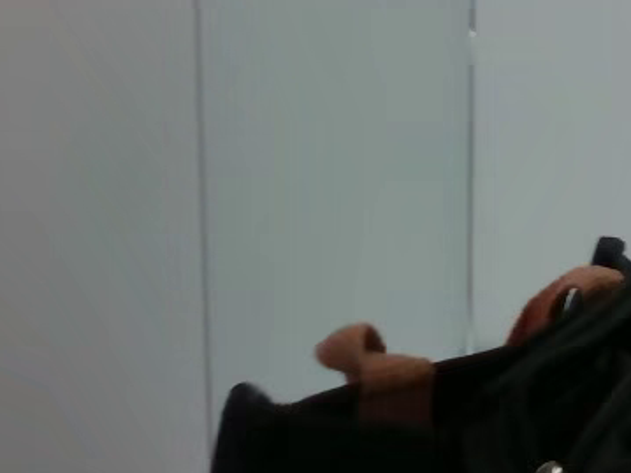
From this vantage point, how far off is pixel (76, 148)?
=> 55.6 cm
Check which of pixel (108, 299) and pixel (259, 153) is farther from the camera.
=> Pixel (259, 153)
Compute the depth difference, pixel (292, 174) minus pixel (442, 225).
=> -22.0 cm
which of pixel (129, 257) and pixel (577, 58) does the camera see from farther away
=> Pixel (577, 58)
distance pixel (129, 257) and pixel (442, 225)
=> 42.1 cm
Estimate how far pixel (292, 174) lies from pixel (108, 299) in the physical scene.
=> 19.8 cm
